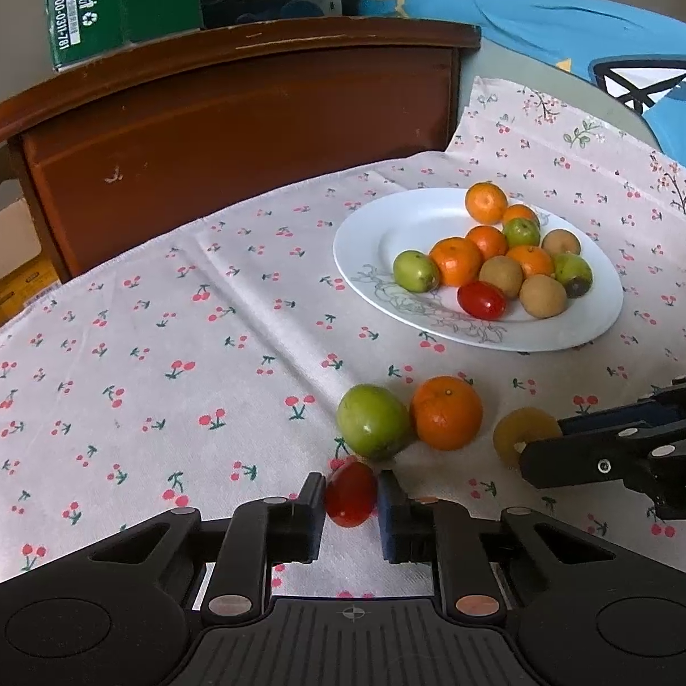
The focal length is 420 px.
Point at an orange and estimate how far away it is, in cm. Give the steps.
Pixel: (446, 409)
Edges: (435, 377), (459, 448)
Size in pixels = √((459 − 435)² + (448 − 377)²) = 75 px
Physical size ≈ 3.3 cm
Depth = focal length × physical size ÷ size in pixels = 420 × 3.3 ÷ 75 = 18.5 cm
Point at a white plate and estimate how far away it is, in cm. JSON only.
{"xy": [409, 220], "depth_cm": 31.6}
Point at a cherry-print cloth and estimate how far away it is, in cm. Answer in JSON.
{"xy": [189, 371], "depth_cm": 22.3}
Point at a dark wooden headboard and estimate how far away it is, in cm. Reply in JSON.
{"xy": [142, 141], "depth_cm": 26.0}
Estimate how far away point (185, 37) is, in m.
0.21
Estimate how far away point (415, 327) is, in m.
0.24
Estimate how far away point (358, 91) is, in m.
0.34
